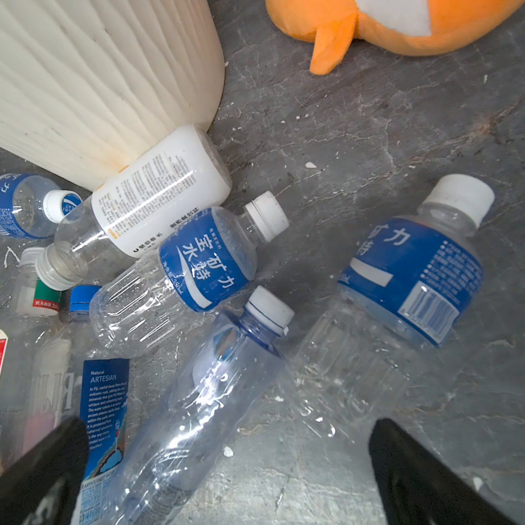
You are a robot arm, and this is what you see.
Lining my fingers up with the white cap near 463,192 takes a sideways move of thirteen centimetres right.
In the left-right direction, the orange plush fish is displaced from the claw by twelve centimetres right.
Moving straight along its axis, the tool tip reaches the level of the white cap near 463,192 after ten centimetres.
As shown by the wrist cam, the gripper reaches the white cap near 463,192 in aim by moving up.
